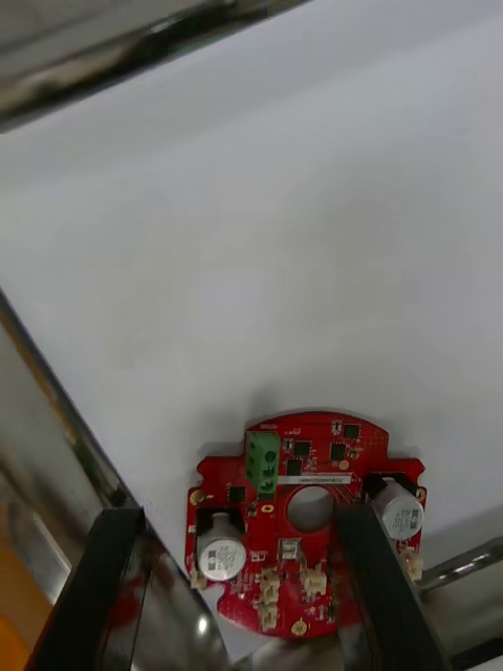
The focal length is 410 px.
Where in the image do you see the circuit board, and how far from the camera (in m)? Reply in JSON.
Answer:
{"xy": [325, 461], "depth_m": 0.150}

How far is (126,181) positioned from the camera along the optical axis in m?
0.122

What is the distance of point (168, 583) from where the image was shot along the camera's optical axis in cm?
15.5

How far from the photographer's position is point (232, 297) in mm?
135

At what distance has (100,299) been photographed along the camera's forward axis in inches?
5.09

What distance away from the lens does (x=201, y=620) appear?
0.162 metres

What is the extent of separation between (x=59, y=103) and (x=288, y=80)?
66mm

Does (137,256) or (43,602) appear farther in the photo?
(43,602)

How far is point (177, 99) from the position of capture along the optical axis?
0.389ft

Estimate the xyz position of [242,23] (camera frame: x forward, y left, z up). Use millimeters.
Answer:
(116, 0, 86)

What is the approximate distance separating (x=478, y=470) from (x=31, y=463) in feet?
0.548

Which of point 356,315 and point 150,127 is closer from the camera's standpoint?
point 150,127

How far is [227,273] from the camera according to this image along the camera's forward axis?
0.133 metres

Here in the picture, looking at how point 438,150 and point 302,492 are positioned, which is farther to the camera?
point 302,492

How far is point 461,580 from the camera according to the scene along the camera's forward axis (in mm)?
167

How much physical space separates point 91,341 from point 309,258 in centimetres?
7.5

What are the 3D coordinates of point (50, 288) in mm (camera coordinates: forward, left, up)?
(126, 59, 11)
